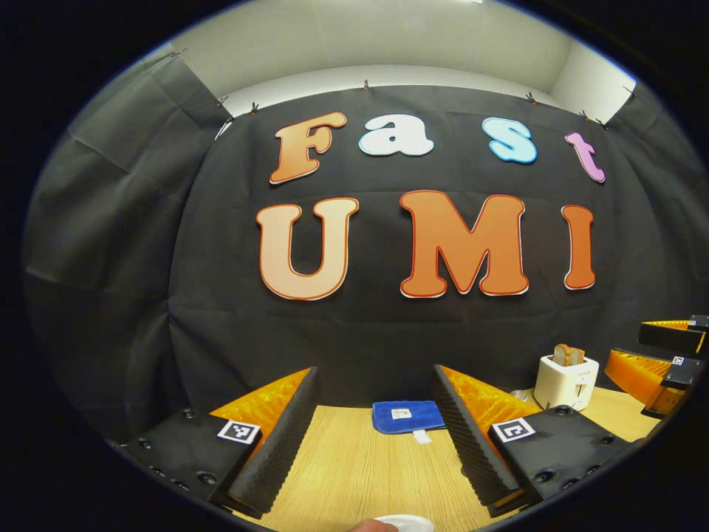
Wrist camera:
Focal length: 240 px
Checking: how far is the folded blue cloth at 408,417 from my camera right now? Approximately 19.8 in
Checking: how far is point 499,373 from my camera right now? Approximately 20.7 in
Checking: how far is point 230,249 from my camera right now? Approximately 26.1 in
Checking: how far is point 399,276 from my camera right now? Approximately 23.3 in
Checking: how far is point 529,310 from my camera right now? Approximately 20.0 in
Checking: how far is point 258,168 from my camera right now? Approximately 27.3 in
